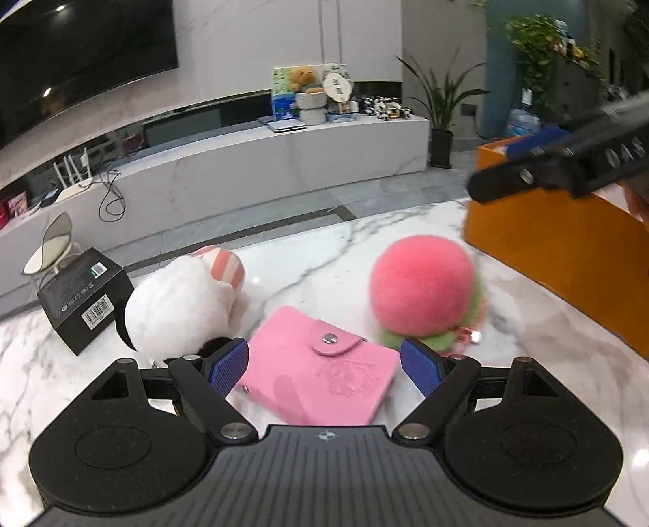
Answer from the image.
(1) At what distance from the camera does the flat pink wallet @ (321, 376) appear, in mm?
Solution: The camera is 188 millimeters from the flat pink wallet @ (321, 376).
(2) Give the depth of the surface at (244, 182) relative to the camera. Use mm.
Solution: 1270 millimeters.
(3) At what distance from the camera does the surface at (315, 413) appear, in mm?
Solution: Roughly 174 millimeters.
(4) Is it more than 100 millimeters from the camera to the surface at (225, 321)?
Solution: yes
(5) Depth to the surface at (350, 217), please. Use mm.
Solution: 1225 millimeters, roughly.
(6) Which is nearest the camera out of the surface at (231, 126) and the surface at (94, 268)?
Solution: Closer: the surface at (94, 268)
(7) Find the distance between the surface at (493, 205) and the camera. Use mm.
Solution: 288 millimeters from the camera.
